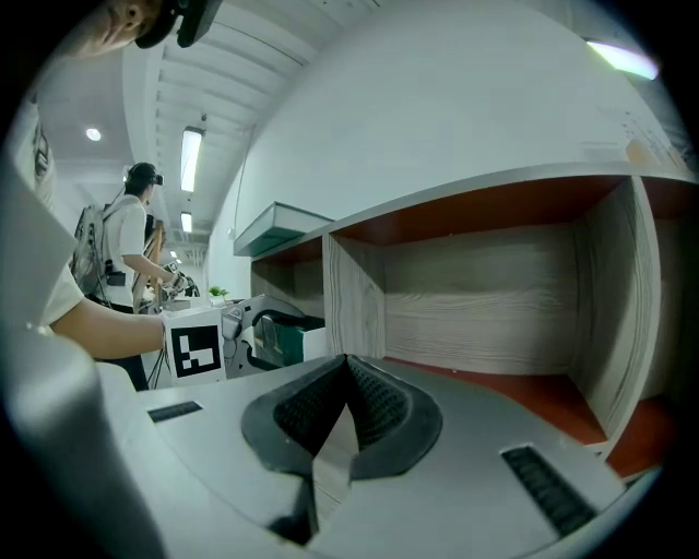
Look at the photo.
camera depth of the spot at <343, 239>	22.2 cm.
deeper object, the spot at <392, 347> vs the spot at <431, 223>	The spot at <392, 347>.
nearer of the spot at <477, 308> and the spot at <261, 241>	The spot at <477, 308>.
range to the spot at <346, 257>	22.6 cm.
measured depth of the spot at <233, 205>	138.5 cm.
